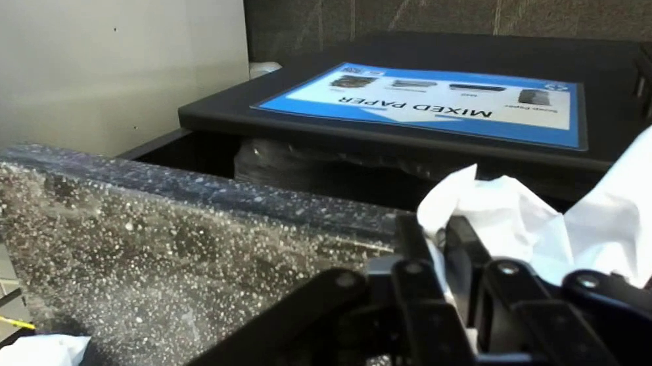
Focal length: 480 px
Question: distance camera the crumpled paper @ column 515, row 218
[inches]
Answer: roughly 6.4 in

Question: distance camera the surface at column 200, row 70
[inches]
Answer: roughly 39.7 in

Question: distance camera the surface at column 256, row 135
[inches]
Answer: roughly 17.5 in

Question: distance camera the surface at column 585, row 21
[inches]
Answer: roughly 34.2 in

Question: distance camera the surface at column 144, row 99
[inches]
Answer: roughly 34.8 in

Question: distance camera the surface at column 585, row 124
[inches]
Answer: roughly 15.5 in

